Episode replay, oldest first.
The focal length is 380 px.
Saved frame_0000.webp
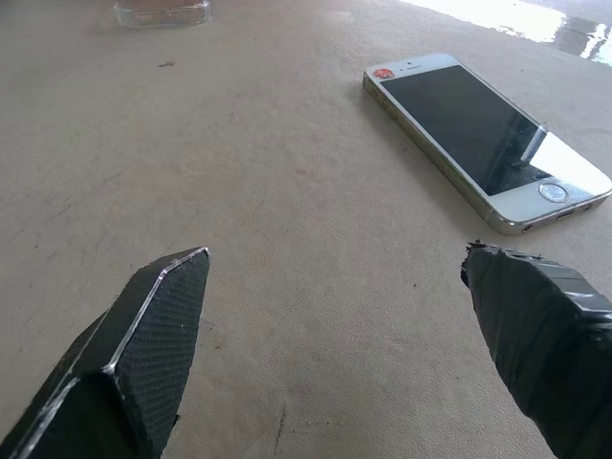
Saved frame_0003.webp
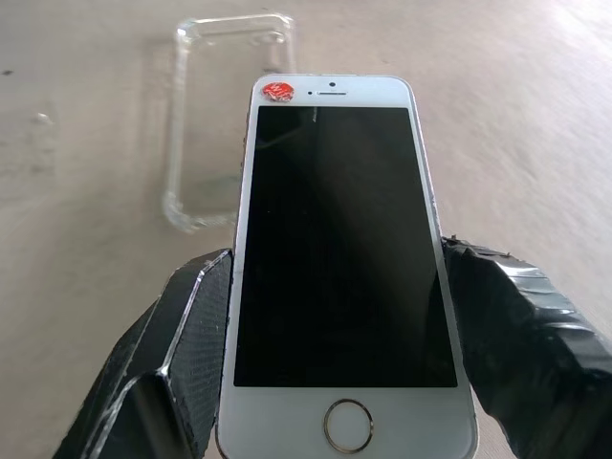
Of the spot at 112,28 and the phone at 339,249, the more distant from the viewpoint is the spot at 112,28.
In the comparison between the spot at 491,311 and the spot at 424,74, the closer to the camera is the spot at 491,311.
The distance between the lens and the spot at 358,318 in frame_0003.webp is 8.9 cm.
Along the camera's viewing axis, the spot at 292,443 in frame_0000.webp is 9.5 cm out.
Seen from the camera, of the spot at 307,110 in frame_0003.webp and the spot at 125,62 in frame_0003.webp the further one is the spot at 125,62 in frame_0003.webp.
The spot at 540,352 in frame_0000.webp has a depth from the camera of 6.9 cm.
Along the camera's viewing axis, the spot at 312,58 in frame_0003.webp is 19.4 cm out.
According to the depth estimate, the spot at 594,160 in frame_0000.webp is 15.6 cm from the camera.
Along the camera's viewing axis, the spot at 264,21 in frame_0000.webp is 25.0 cm out.
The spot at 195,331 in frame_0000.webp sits 9.1 cm from the camera.
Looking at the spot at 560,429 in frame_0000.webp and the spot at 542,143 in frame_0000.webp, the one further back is the spot at 542,143 in frame_0000.webp.
